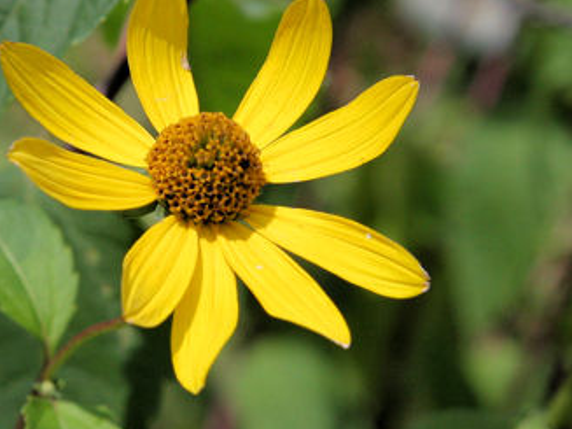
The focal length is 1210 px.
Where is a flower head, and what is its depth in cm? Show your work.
Location: (216, 175)
Edges: (6, 42), (411, 295)
Apparent size = sqrt((411 - 6)**2 + (295 - 42)**2) = 478 px
Physical size ~ 6.0 cm
Depth = focal length * physical size / apparent size = 1210 * 6.0 / 478 = 15.2 cm
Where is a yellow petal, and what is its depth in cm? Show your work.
Location: (343, 249)
Edges: (251, 210), (429, 286)
Apparent size = sqrt((429 - 251)**2 + (286 - 210)**2) = 194 px
Physical size ~ 2.4 cm
Depth = focal length * physical size / apparent size = 1210 * 2.4 / 194 = 15.0 cm
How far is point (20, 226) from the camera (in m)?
0.152
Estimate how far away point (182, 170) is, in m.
0.153
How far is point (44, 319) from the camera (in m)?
0.147
